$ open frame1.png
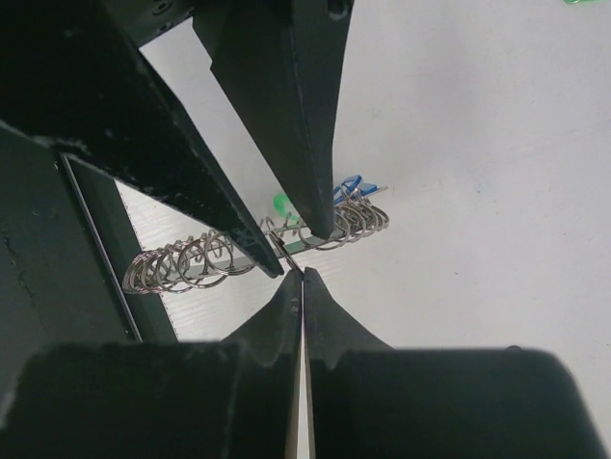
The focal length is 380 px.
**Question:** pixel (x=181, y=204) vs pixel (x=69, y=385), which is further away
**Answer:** Pixel (x=181, y=204)

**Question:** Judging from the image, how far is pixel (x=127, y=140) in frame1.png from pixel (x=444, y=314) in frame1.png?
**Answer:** Approximately 344 mm

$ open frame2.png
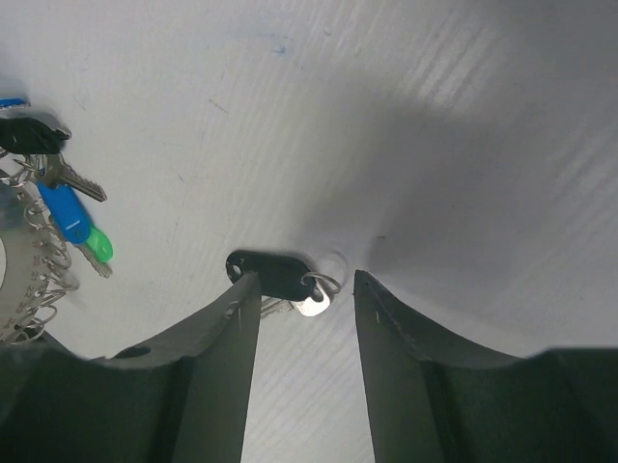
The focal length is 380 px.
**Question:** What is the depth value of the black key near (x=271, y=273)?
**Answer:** Approximately 174 mm

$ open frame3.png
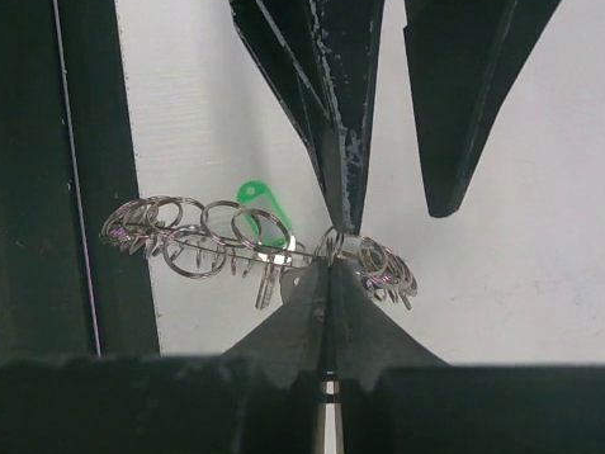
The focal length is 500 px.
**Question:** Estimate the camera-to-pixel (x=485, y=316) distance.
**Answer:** Approximately 348 mm

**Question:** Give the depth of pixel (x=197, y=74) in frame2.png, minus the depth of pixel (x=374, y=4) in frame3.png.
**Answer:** 48 mm

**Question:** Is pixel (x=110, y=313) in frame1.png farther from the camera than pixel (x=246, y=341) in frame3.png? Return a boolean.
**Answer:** True

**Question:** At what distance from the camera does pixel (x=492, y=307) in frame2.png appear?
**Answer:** Approximately 139 mm

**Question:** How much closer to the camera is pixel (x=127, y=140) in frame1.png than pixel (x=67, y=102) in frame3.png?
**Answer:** 250 mm

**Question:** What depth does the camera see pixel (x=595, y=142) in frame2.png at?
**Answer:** Approximately 106 mm

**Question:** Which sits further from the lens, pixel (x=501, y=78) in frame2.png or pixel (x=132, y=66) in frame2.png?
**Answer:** Pixel (x=132, y=66) in frame2.png

